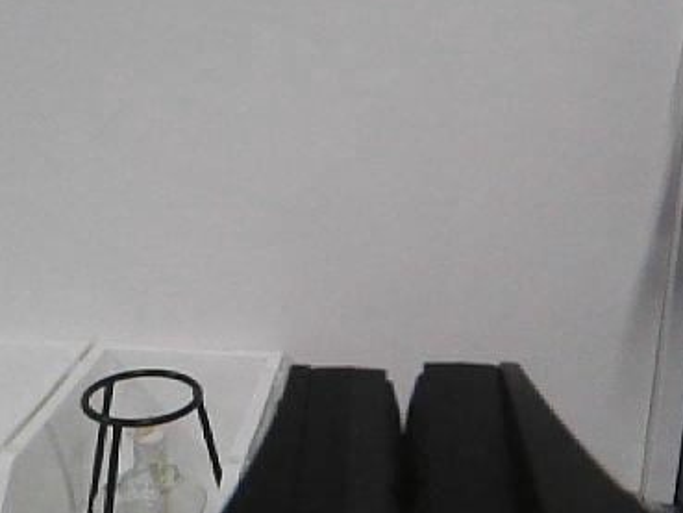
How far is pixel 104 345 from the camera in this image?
0.783 m

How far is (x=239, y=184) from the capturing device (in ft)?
2.412

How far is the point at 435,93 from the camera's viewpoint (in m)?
0.704

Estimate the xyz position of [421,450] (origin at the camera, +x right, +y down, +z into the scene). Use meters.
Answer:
(0.008, 0.021, 0.099)

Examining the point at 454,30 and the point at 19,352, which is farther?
the point at 19,352

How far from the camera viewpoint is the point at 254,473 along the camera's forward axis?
95 millimetres

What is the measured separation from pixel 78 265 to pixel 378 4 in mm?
323

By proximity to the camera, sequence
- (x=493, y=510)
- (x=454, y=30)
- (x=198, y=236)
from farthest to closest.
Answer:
(x=198, y=236), (x=454, y=30), (x=493, y=510)

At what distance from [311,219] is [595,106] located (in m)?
0.242

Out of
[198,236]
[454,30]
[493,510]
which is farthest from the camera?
[198,236]

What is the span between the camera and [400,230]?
738mm

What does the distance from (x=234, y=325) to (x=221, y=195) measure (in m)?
0.111

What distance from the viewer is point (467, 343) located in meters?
0.763

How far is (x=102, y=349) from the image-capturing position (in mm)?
774

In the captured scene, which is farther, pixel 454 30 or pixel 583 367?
pixel 583 367

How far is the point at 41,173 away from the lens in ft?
2.440

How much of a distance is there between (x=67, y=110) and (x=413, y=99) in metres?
0.271

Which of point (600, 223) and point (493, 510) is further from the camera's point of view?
point (600, 223)

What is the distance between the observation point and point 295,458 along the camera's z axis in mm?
97

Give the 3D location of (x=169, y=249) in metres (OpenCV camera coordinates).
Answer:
(-0.139, -0.007, 0.756)

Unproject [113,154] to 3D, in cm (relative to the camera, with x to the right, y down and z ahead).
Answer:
(-18.0, -8.2, 73.5)

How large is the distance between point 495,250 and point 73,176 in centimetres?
34.3

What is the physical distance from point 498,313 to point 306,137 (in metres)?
0.214
